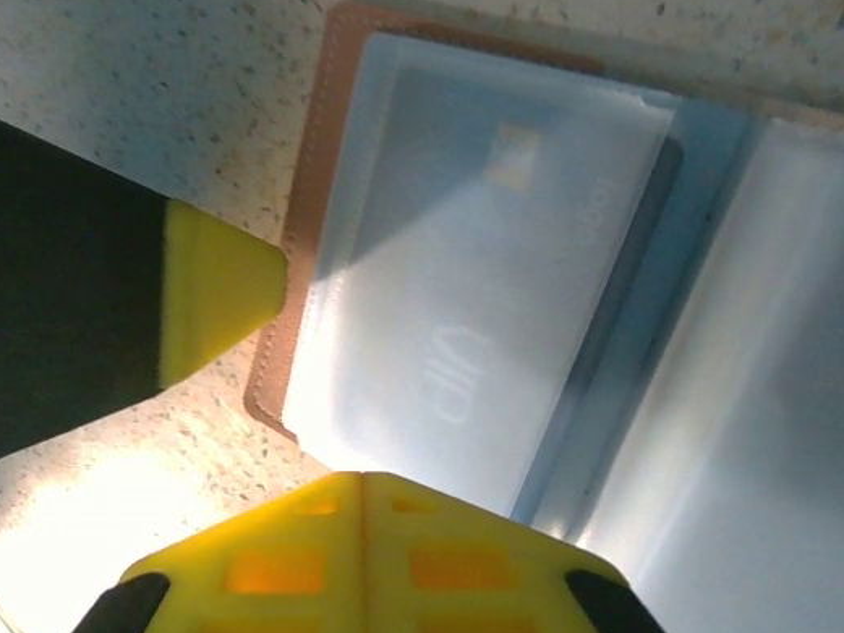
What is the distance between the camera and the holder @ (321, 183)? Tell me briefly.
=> Roughly 143 millimetres.
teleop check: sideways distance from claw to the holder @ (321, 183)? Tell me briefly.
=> 9 millimetres to the left.
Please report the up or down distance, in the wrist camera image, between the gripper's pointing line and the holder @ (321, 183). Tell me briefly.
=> 27 millimetres up in the tool frame.
